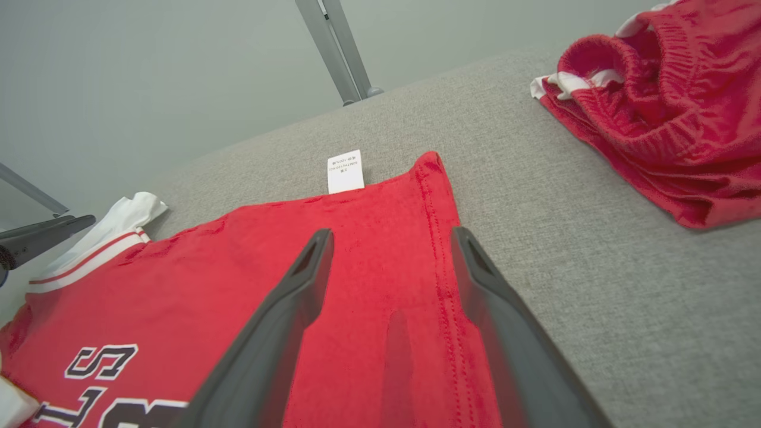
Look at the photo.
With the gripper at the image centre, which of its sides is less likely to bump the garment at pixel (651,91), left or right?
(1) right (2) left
(2)

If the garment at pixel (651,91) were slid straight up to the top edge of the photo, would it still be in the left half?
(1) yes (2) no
(2)

